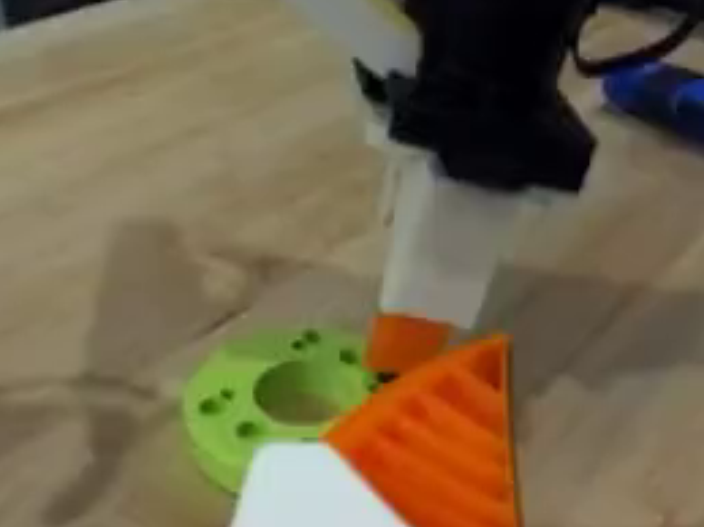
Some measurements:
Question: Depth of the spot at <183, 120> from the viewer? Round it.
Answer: ~61 cm

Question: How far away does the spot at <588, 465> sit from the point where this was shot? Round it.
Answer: ~39 cm

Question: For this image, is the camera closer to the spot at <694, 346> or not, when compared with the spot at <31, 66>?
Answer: yes

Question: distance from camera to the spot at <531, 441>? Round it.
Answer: ~40 cm

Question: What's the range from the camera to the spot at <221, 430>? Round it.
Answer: ~37 cm

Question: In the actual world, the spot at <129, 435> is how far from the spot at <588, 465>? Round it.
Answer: ~18 cm

